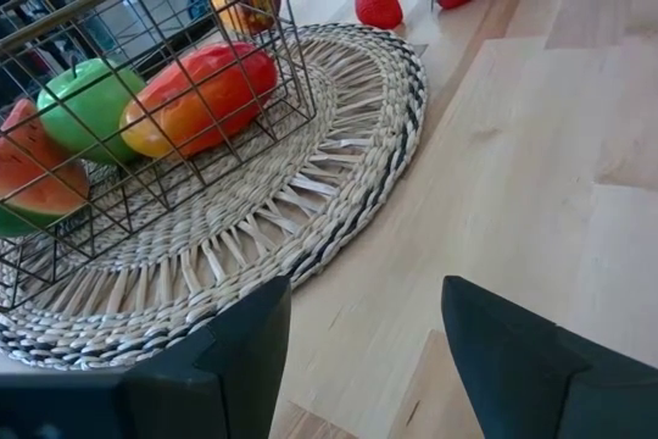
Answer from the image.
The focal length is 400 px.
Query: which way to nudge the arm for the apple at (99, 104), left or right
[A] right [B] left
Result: B
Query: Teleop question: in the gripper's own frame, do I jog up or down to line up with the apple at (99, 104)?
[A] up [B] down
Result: A
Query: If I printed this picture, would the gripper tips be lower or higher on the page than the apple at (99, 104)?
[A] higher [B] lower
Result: B
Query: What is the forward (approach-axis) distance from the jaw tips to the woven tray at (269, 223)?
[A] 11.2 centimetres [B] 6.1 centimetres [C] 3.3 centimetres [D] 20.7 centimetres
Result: A
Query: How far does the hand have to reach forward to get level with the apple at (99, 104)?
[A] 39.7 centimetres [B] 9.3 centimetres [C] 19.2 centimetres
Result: C
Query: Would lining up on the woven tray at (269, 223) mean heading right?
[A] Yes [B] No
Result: B
